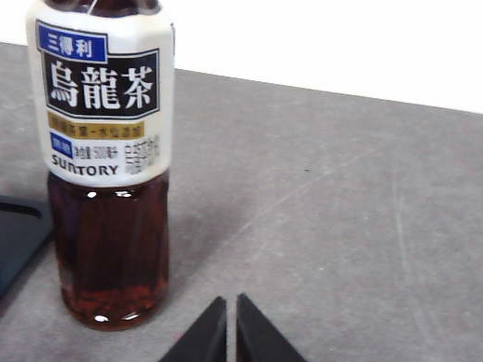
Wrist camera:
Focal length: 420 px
For the jaws to reach the dark bottle at (105, 164), they need to travel 0.056 m left, 0.022 m up and 0.079 m forward.
